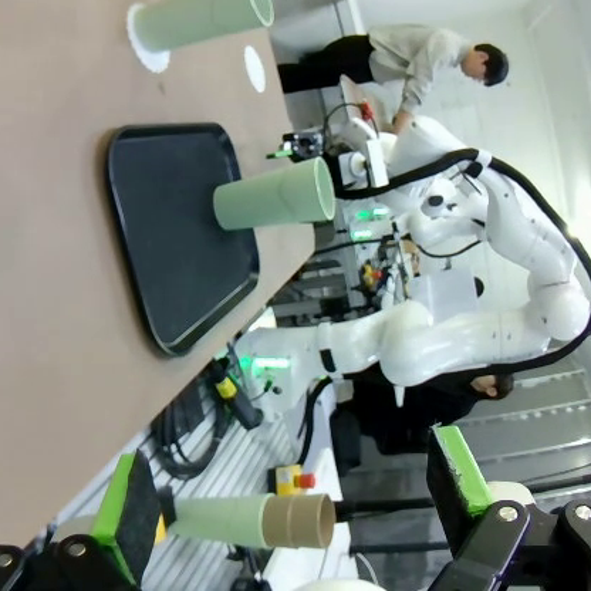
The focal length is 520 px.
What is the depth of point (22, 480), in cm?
34.1
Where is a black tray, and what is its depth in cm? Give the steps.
Pixel: (193, 270)
Edges: (160, 125), (208, 329)
Span in the image = sqrt((208 - 160)^2 + (329 - 125)^2) = 210 px
Real span: about 26.2 cm
Depth = focal length * real span / span in the image = 520 * 26.2 / 210 = 64.9 cm
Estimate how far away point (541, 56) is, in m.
4.129
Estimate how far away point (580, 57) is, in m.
3.332
